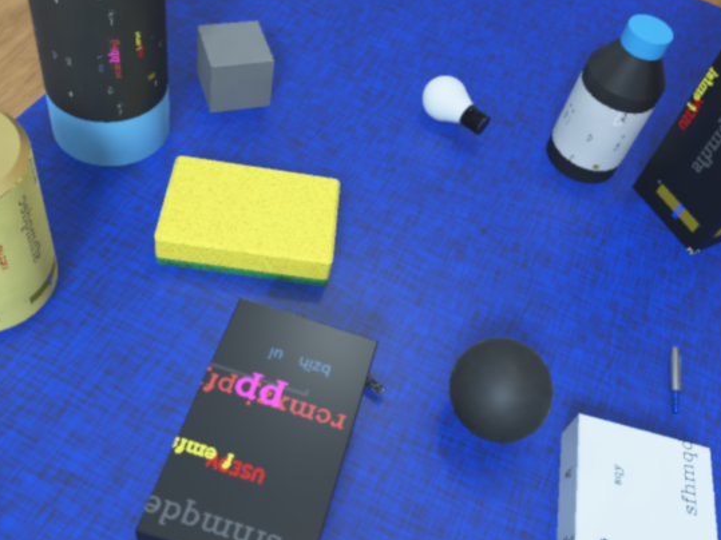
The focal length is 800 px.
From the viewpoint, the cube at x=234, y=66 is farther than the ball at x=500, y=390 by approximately 5 inches.
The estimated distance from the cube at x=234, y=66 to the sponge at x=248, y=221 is 5 inches.
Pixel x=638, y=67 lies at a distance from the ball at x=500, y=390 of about 10 inches.
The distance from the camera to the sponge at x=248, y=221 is 19 inches.
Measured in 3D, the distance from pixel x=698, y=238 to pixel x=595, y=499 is 9 inches.
